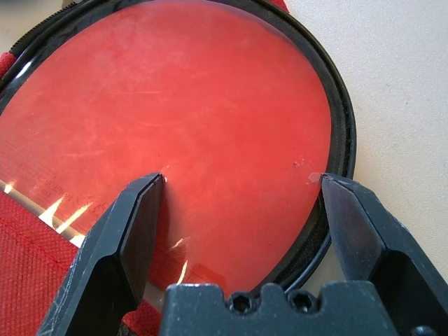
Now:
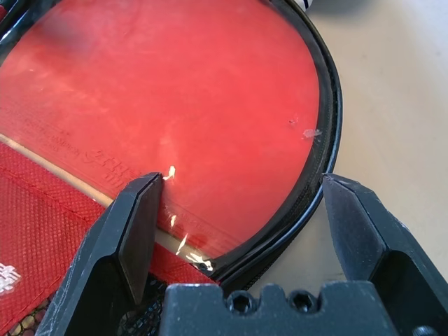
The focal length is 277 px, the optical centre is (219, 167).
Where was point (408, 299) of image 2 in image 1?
on the gripper
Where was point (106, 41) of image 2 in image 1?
[107, 79]
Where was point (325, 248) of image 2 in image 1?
hidden
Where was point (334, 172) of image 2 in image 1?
hidden
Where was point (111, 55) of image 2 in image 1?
[111, 94]
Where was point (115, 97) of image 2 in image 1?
[111, 138]
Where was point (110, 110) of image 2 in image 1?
[105, 152]
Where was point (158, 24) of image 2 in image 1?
[160, 60]
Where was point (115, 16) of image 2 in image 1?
[118, 53]
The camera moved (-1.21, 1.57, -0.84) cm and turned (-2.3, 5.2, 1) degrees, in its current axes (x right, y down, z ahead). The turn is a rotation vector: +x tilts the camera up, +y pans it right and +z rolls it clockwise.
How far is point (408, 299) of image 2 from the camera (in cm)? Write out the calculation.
In image 1: it moves with the camera, so can't triangulate
Depth: about 7.1 cm
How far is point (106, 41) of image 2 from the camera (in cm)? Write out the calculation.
In image 1: (107, 79)
Lens distortion: small
Corrected for the turn = (107, 79) rotated by (2.3, -5.2, -1) degrees = (73, 65)
Shift in x = 73 - 106 = -33 px
Pixels from centre = 73 - 219 = -146 px
Depth = (focal length * move right - pixels from centre * move ahead) / shift = (277 * (-1.21) - (-146) * (-0.84)) / (-33) = (-335.17 - 122.64) / (-33) = -457.81 / (-33) = 13.9 cm
